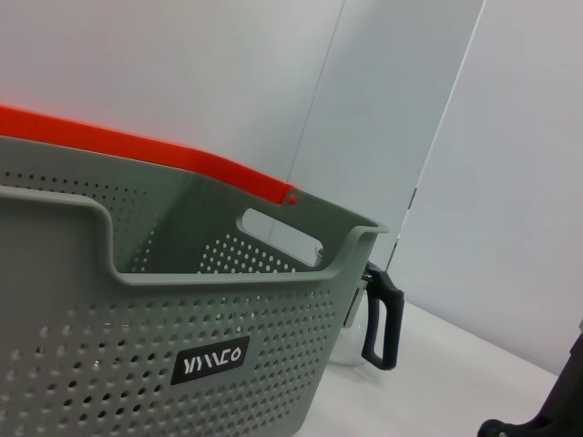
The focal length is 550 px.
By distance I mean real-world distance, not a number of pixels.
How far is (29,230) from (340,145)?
2.074ft

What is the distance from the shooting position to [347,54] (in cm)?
76.4

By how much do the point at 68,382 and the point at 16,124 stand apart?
266 mm

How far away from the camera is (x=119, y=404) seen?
296 mm

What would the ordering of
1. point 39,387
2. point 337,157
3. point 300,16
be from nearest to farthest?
point 39,387 → point 300,16 → point 337,157

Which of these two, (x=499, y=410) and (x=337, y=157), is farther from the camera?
(x=337, y=157)

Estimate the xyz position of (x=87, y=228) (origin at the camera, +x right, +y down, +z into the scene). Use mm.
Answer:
(-86, 3, 244)

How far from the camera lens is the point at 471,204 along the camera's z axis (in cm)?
97.9

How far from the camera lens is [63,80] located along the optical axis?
479mm

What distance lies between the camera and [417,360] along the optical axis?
75.1cm

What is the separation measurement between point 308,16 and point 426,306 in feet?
1.894

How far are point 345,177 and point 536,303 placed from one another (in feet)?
1.237

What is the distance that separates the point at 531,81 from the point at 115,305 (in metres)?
0.863

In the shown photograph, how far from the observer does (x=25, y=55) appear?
0.449m

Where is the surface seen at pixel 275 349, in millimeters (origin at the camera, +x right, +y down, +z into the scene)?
(-7, 88, 385)

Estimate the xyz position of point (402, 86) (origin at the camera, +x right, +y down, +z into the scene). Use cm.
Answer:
(18.7, -21.9, 89.3)

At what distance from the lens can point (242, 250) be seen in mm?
568

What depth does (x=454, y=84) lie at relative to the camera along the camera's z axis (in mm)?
1020

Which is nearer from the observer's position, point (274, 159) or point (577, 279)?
point (274, 159)

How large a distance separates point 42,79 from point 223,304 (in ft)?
0.896

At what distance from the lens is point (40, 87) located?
466 millimetres

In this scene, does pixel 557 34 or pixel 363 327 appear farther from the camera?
pixel 557 34

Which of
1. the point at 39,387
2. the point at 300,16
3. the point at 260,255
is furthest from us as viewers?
the point at 300,16
